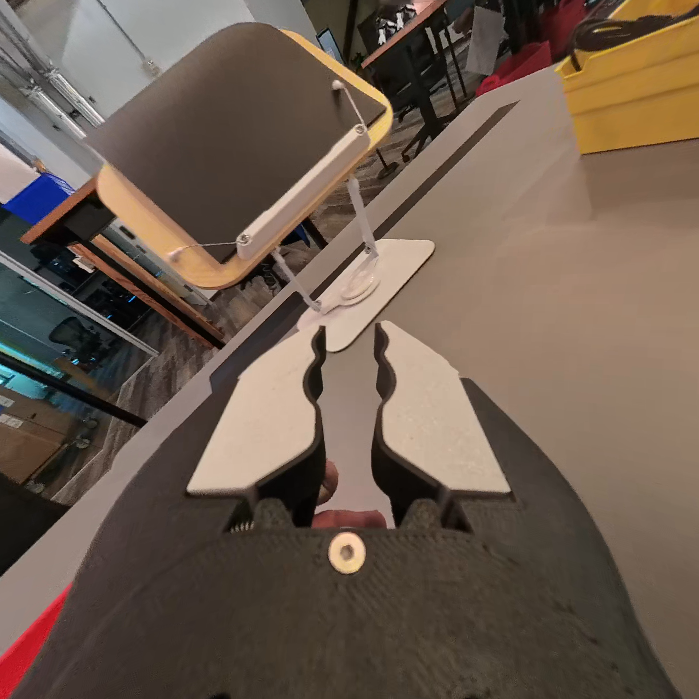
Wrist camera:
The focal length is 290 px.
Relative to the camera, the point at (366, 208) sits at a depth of 69.6 centimeters.
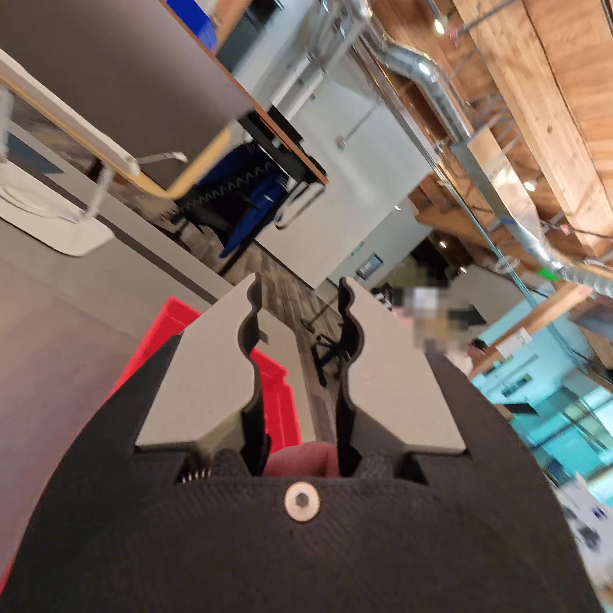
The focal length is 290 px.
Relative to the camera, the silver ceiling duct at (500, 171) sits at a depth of 323.7 centimeters.
